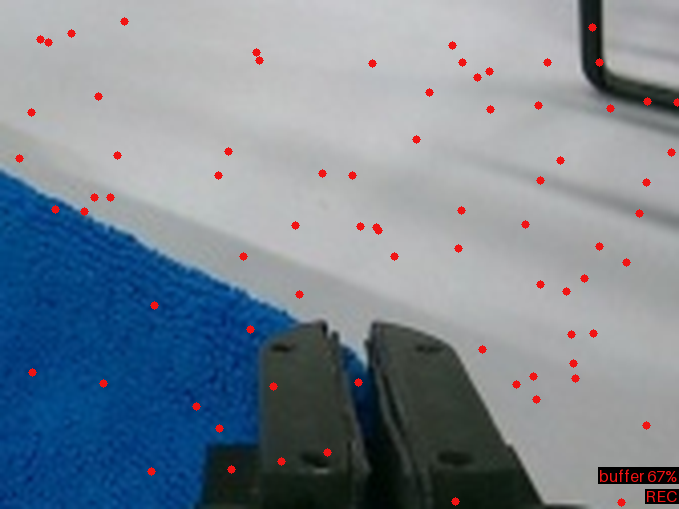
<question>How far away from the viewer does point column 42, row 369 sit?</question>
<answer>162 mm</answer>
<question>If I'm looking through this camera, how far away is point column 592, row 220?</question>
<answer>167 mm</answer>
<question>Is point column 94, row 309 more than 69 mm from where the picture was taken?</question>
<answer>yes</answer>
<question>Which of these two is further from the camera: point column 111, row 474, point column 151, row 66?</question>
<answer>point column 151, row 66</answer>
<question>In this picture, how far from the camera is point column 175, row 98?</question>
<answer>217 mm</answer>
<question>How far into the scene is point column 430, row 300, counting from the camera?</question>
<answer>164 mm</answer>
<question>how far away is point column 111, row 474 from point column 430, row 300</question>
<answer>65 mm</answer>
